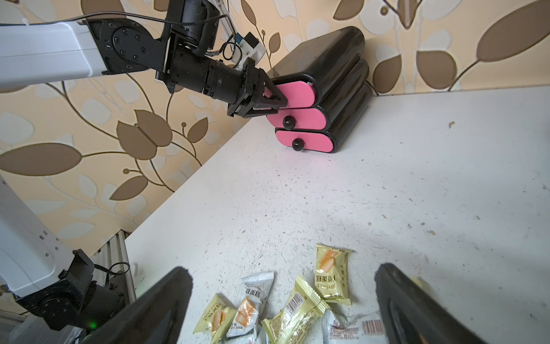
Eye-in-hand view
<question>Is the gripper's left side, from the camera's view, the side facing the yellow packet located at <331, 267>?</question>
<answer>no</answer>
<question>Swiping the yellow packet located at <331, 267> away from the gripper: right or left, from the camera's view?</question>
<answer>right</answer>
